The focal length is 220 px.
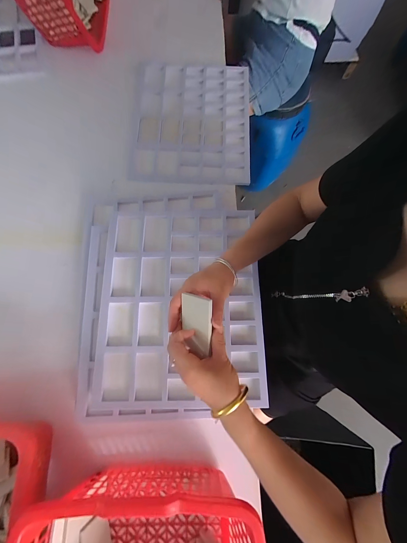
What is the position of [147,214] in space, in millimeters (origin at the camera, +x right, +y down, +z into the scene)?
(-133, -137, 527)

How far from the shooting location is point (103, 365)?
1.492 ft

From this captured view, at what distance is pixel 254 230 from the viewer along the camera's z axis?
1.277ft

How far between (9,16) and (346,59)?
5.550 ft

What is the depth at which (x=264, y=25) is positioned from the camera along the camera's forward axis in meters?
0.69

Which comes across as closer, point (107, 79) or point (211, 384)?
point (211, 384)

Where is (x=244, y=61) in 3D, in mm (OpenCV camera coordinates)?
(143, -736, 771)

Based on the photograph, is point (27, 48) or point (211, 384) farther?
point (27, 48)

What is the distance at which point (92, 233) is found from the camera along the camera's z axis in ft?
1.73

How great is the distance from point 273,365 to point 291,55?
967 mm

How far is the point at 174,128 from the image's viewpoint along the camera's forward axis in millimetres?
623

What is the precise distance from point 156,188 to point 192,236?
19.8 cm

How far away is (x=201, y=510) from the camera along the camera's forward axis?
31.0 cm

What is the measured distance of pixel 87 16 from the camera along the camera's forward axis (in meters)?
0.71

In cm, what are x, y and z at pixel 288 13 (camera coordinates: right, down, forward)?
(24.9, -76.1, 64.8)

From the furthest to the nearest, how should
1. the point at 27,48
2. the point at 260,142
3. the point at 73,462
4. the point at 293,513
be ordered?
the point at 260,142, the point at 27,48, the point at 73,462, the point at 293,513

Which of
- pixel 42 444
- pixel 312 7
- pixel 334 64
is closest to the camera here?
pixel 42 444

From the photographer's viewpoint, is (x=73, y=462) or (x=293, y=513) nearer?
(x=293, y=513)

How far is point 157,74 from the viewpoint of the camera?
0.71 meters

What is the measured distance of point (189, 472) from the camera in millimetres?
447

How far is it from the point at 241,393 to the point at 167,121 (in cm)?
69.4

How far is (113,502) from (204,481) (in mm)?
175

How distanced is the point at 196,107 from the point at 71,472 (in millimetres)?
969
